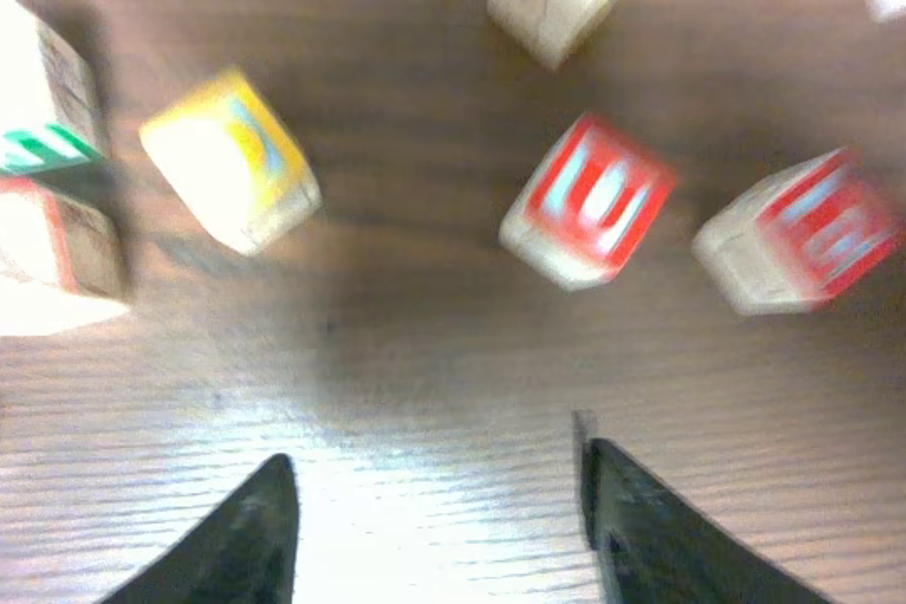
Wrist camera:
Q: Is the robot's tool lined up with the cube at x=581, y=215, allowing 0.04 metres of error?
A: no
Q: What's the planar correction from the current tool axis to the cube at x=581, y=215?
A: The gripper should go 3.8 centimetres right and 3.4 centimetres up.
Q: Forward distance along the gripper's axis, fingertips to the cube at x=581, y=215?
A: Around 6.0 centimetres forward.
